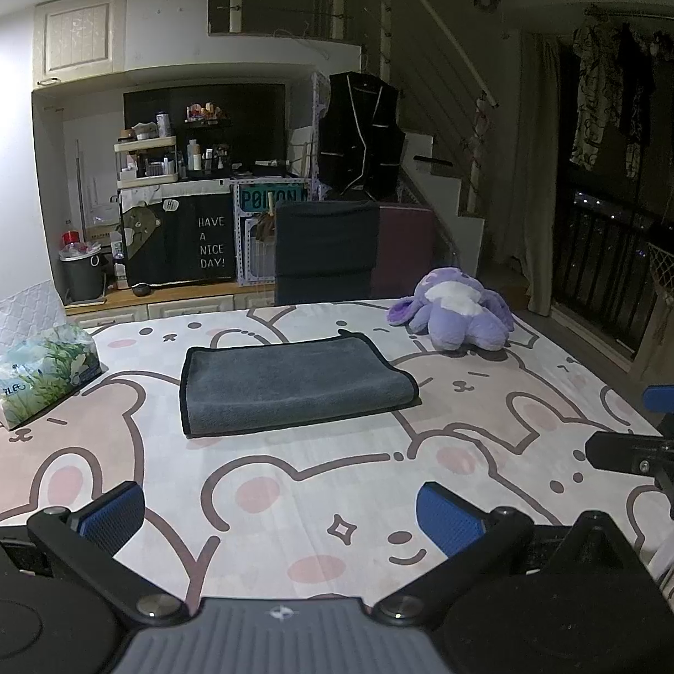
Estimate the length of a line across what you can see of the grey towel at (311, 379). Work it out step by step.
Physical span ≈ 29.5 cm
Edge pixels: (179, 395), (399, 369)
Apparent span = √((399 − 179)² + (395 − 369)²) = 222 px
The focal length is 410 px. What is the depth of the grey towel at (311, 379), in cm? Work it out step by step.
Distance = focal length × physical span ÷ apparent span = 410 × 29.5 ÷ 222 = 54.5 cm
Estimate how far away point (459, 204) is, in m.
2.186
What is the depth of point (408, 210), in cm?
191.2
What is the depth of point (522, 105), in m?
2.102
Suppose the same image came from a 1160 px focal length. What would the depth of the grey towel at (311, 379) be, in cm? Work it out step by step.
Distance = focal length × physical span ÷ apparent span = 1160 × 29.5 ÷ 222 = 154.1 cm
